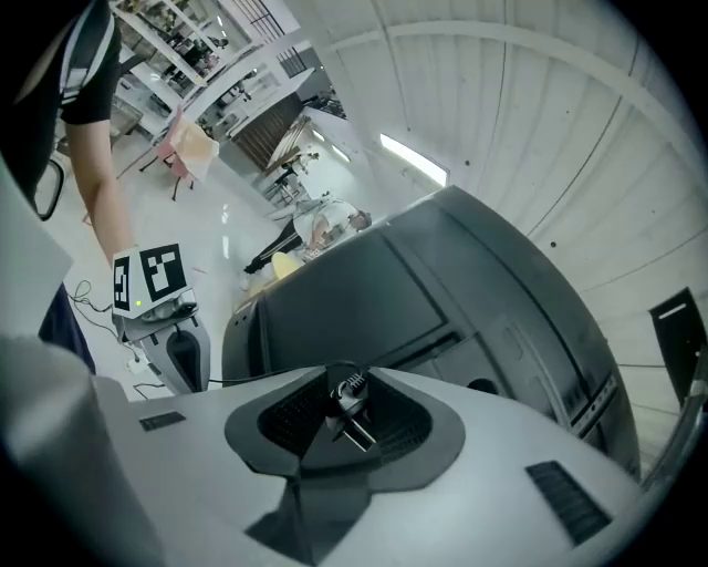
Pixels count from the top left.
Q1. Camera-to-point (280, 153) range?
A1. 14.7ft

Q2. Check which of point (371, 202) and point (247, 225) is farther from the camera.
A2. point (371, 202)

Q3. Please report the distance between the lens and point (271, 143).
A3. 13.6ft

Q4. Tell me: point (375, 276) or point (250, 275), which is nearer the camera?
A4. point (375, 276)

Q5. Based on this photo, what's the distance between point (271, 143) and point (227, 226)?
A5. 13.7ft

Q6. What's the 3D distance point (371, 202) to point (280, 153)?
A6. 11.5ft

Q7. What's the distance to point (227, 226) from the camera position?
A7. 7.1ft

